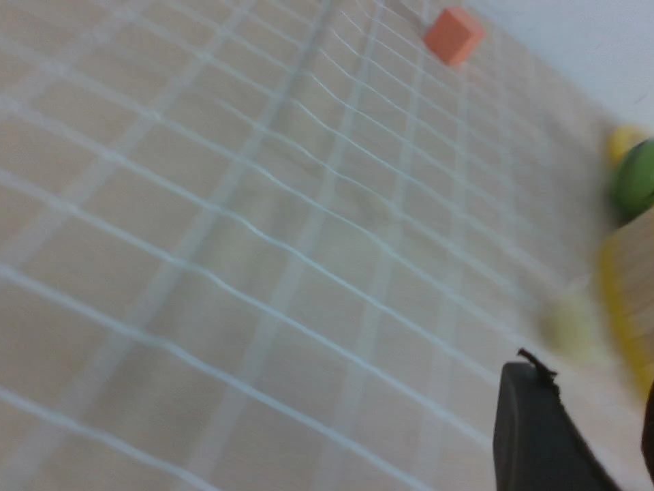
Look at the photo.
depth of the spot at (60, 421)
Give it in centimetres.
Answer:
about 18.3 cm
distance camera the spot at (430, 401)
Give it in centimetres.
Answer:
about 28.0 cm
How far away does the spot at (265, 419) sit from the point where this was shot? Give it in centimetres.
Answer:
about 22.2 cm
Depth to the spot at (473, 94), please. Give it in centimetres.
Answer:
about 54.2 cm
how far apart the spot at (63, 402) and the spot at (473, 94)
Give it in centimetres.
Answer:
about 44.9 cm
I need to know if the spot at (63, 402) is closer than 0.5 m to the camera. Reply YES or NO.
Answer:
YES
